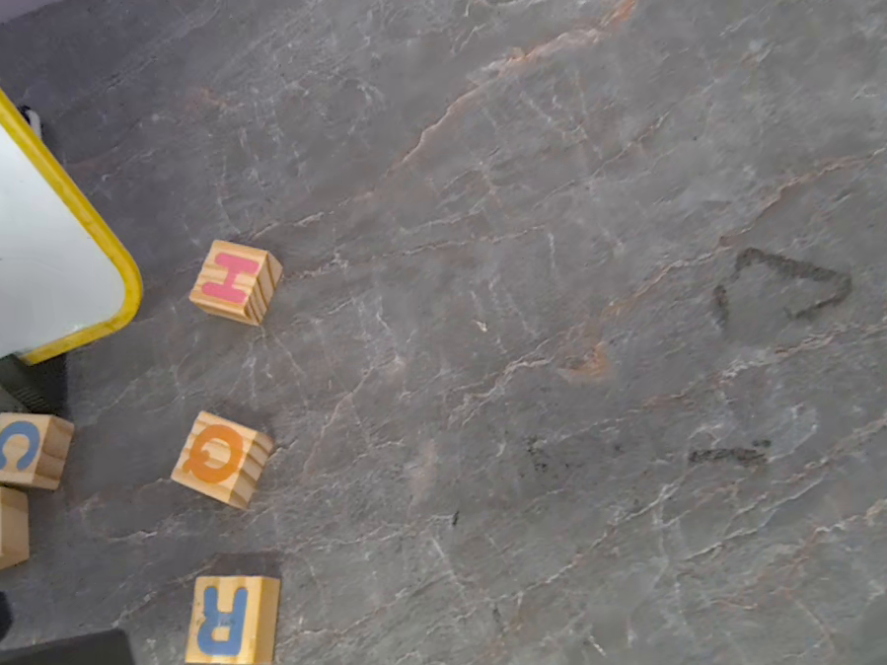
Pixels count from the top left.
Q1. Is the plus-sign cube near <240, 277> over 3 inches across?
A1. no

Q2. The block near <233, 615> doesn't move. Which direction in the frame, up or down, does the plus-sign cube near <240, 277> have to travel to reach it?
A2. down

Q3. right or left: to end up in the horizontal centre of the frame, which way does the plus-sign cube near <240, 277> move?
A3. right

